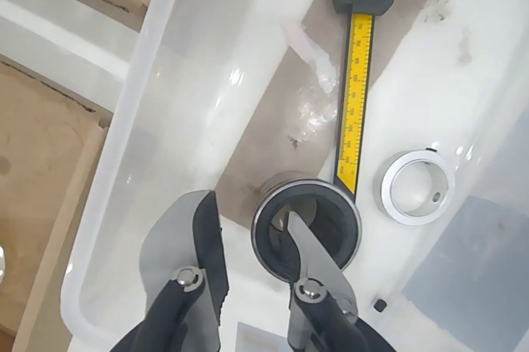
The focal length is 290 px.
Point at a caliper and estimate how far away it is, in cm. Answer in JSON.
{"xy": [361, 5], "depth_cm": 16.1}
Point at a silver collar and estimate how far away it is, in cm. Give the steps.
Location: (390, 193)
Opposite edges: (417, 150), (417, 225)
Size in the image = 225 - 150 = 75 px
Real size ≈ 5.0 cm
Depth = focal length * real size / size in the image = 290 * 5.0 / 75 = 19.3 cm
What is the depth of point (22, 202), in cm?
20.7
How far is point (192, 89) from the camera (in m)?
0.19
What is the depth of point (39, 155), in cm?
20.0
